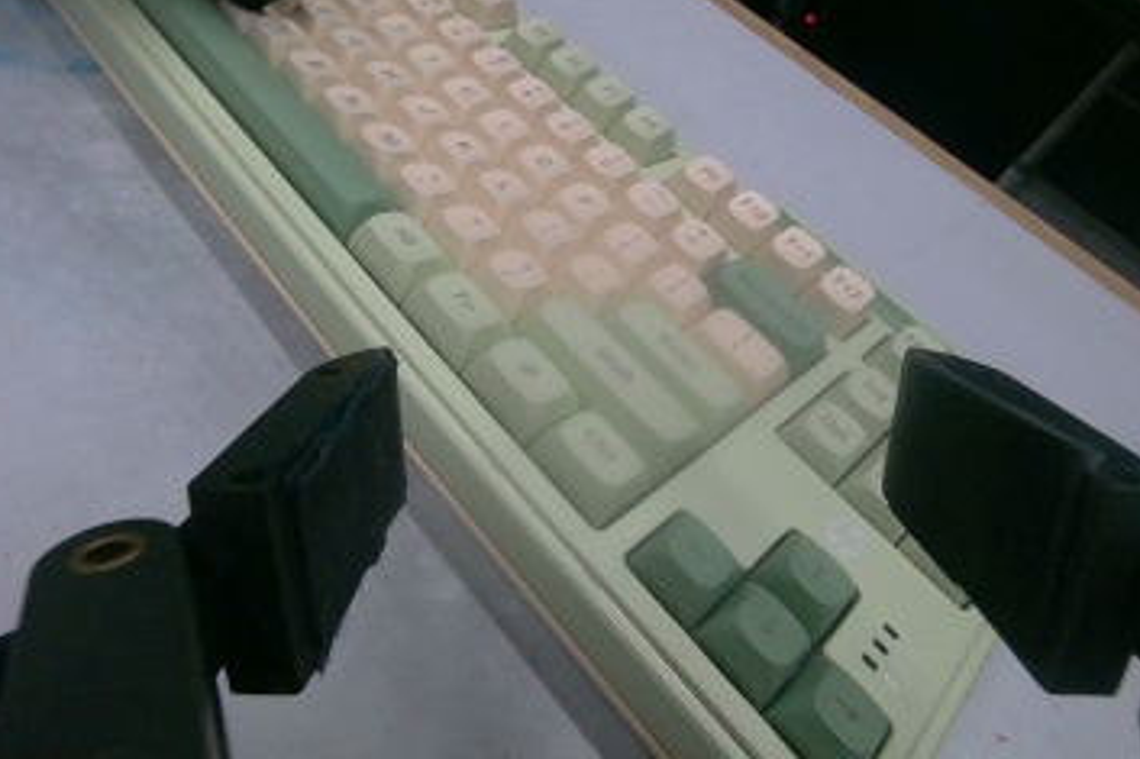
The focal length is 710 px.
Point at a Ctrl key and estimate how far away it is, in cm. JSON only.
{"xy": [582, 453], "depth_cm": 14.5}
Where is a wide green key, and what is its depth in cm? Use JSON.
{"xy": [337, 185], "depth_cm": 17.4}
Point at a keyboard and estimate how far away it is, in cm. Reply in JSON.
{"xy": [650, 347], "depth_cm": 17.2}
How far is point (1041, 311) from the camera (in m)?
0.333
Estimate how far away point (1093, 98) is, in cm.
133.7
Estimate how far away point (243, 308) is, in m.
0.175
